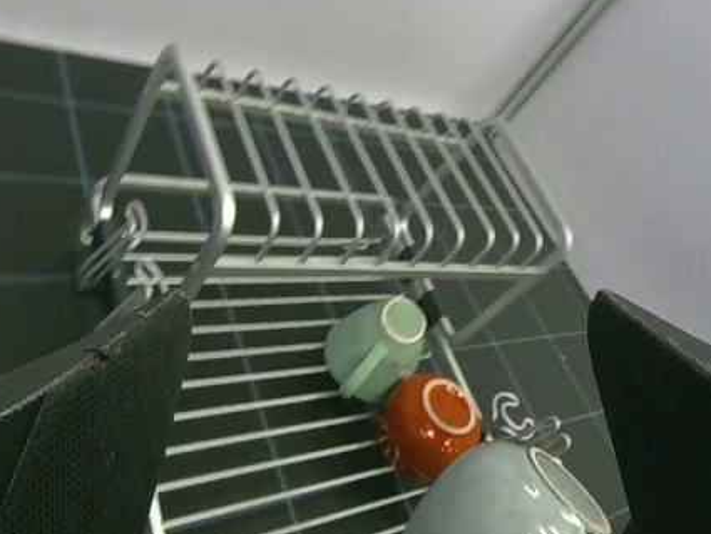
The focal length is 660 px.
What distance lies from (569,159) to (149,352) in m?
0.97

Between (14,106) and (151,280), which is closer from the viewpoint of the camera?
(151,280)

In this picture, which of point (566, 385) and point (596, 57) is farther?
point (596, 57)

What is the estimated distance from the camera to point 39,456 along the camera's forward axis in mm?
92

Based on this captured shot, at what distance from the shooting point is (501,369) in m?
0.75

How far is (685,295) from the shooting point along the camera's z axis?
34.20 inches

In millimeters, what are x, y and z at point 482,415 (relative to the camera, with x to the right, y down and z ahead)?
(134, 155, 690)

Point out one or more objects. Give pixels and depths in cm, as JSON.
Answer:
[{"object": "mint-green mug", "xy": [377, 342], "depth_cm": 54.9}, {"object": "glossy orange-brown mug", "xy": [430, 426], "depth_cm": 51.5}]

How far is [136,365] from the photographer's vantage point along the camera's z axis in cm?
12.3

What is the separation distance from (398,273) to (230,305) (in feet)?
0.74

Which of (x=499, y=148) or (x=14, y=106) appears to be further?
(x=499, y=148)

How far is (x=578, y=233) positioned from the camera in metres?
1.00

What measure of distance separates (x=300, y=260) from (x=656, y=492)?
29.9 centimetres

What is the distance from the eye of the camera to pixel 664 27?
0.87 meters

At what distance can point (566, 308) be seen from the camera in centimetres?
89.2

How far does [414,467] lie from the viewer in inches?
20.76

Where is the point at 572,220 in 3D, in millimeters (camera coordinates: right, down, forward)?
(340, -73, 1004)

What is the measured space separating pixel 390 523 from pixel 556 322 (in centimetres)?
40.6
